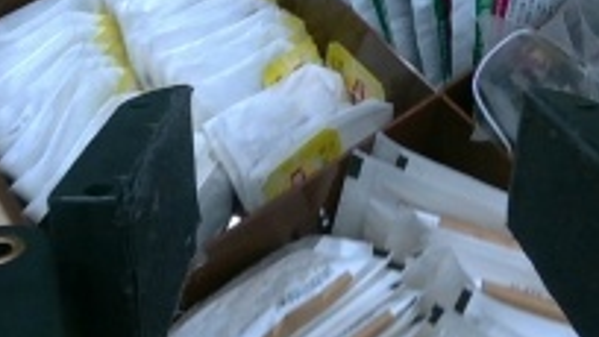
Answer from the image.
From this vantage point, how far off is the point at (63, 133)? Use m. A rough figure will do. 0.20 m
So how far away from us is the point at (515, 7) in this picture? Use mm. 218 mm
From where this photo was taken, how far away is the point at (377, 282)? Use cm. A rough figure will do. 17 cm
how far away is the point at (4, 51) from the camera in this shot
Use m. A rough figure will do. 0.22 m
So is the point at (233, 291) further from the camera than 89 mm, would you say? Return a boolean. True
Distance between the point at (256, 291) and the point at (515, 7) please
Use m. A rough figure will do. 0.13 m
